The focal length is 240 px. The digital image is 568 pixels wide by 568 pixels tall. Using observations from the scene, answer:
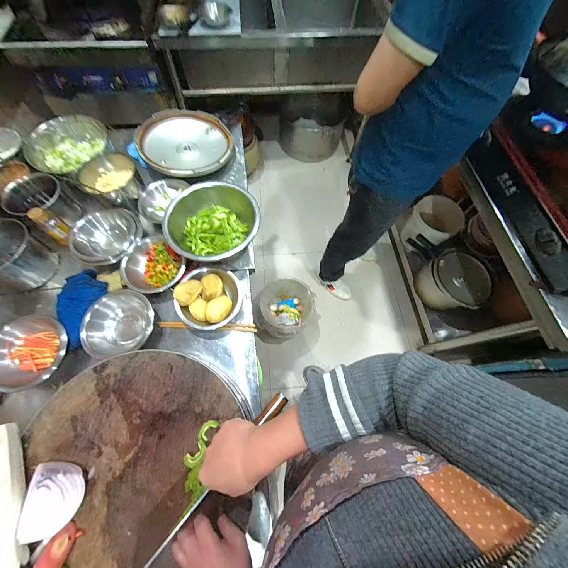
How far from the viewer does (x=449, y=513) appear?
6.07 inches

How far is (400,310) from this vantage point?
58.21 inches

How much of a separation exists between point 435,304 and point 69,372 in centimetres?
142.7

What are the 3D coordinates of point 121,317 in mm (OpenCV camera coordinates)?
(-386, 80, 573)

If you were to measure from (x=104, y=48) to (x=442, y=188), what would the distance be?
187.2 cm

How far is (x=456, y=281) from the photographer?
3.832ft

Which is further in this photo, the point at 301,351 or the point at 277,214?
the point at 277,214

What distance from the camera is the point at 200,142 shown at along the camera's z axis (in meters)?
0.784

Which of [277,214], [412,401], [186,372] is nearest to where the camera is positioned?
[412,401]

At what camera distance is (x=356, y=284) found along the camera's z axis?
1496mm

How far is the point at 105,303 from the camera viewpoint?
0.532 metres

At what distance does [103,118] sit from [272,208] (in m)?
0.946

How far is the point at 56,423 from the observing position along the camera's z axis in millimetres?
426

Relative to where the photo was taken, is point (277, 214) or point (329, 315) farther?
point (277, 214)

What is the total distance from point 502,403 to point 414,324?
1395 mm

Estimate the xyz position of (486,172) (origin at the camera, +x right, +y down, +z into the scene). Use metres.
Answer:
(0.697, -0.382, 0.833)

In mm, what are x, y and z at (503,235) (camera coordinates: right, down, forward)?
(712, -156, 786)

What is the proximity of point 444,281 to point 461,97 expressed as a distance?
2.731 ft

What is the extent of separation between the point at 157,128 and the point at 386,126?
0.662 meters

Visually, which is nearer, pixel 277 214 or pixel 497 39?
pixel 497 39

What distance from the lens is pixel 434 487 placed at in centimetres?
17.4

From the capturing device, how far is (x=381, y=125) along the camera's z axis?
0.667m

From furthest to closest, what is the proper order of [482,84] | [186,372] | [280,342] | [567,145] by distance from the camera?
1. [280,342]
2. [567,145]
3. [482,84]
4. [186,372]
